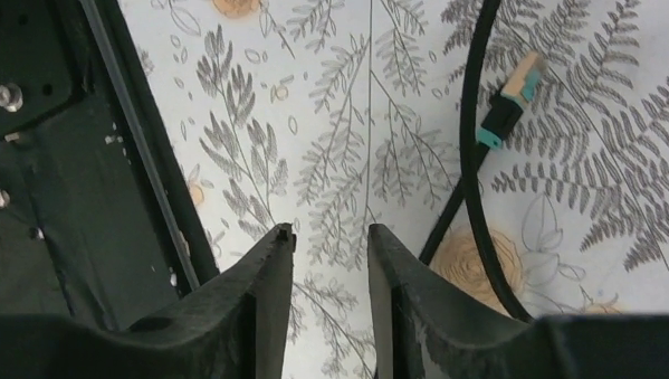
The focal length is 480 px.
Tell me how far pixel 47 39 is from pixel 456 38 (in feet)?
0.672

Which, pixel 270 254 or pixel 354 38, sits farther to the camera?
pixel 354 38

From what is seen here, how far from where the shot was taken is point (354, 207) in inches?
8.85

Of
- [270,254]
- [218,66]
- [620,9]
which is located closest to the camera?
[270,254]

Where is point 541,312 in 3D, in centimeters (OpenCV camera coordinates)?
(8.9, 5.3, 21.0)

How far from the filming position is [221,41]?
23.6 cm

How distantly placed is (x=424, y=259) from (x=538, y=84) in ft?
0.300

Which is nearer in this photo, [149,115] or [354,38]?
[354,38]

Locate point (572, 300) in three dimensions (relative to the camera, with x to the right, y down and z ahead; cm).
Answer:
(10.2, 4.7, 20.8)

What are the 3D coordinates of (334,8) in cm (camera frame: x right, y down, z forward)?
(0.0, -8.5, 22.5)

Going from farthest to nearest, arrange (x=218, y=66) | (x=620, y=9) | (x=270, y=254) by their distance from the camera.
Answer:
(x=218, y=66) > (x=620, y=9) > (x=270, y=254)

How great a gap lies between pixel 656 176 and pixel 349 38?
0.475 feet

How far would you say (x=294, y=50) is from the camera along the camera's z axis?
0.229 m

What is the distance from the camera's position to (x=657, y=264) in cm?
20.1

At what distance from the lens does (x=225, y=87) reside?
23.6 cm

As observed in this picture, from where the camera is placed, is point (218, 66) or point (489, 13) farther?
point (218, 66)

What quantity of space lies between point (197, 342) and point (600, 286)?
19.8 centimetres

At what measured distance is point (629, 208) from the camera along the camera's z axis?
0.665 feet

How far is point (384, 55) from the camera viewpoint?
0.725ft

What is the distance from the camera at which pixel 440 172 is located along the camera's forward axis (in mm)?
217

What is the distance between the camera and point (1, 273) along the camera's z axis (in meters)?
0.258

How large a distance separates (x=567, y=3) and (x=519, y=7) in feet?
0.065

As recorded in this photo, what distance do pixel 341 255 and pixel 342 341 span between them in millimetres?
40
